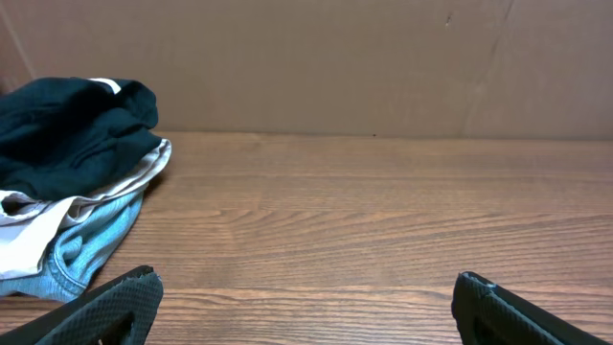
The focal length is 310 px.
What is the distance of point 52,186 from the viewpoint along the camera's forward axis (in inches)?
10.79

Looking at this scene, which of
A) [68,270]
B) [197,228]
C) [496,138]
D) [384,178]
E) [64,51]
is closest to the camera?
[68,270]

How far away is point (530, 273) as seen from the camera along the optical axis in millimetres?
328

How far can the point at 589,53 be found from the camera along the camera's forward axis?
21.78 inches

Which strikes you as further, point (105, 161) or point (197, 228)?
point (197, 228)

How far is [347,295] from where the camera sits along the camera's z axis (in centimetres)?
29.5

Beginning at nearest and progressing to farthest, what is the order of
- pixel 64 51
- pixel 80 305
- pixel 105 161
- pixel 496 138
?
1. pixel 80 305
2. pixel 105 161
3. pixel 64 51
4. pixel 496 138

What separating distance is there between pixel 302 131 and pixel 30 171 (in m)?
0.43

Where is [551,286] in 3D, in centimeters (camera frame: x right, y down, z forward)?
(25.0, 11.5, 31.5)

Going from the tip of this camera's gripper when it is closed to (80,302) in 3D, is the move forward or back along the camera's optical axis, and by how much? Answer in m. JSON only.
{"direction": "back", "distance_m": 0.027}

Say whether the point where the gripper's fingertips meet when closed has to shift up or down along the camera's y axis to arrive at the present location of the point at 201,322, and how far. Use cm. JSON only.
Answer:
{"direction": "down", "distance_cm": 9.4}

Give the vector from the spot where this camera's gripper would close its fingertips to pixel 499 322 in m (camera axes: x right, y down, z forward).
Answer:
(0.047, 0.002, -0.021)

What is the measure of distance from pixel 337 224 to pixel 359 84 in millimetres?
298

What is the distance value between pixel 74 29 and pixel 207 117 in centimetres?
24.7

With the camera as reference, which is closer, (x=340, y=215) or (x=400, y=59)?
(x=340, y=215)

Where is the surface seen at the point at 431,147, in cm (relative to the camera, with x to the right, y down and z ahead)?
(23.9, -5.1, 59.8)

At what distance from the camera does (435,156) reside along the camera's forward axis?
0.56 m

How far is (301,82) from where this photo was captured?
1.854 ft

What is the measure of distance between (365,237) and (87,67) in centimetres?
55.1

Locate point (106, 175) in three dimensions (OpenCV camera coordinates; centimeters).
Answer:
(-21.0, 0.2, 32.3)

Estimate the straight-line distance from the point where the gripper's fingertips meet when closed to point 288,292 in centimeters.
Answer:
21.6

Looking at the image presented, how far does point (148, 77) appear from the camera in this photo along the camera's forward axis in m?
0.55

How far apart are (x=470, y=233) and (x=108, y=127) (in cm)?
43.3

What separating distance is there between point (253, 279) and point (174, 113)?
413 mm

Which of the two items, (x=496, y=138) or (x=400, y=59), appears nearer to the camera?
(x=400, y=59)

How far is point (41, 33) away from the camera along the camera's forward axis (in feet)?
1.66

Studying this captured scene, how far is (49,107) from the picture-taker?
275 mm
